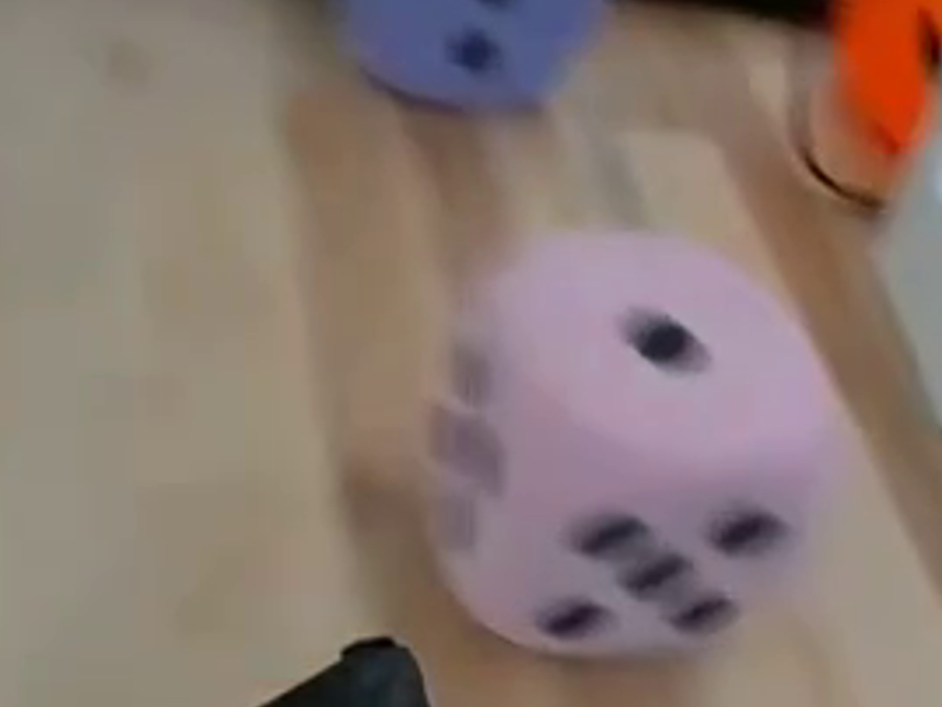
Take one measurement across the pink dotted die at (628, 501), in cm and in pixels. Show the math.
Physical size ~ 10.2 cm
Edges: (591, 652), (693, 247)
Size in pixels = sqrt((693 - 591)**2 + (652 - 247)**2) = 418 px
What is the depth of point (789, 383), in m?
0.265
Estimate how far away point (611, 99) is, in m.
0.469
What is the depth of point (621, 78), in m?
0.481
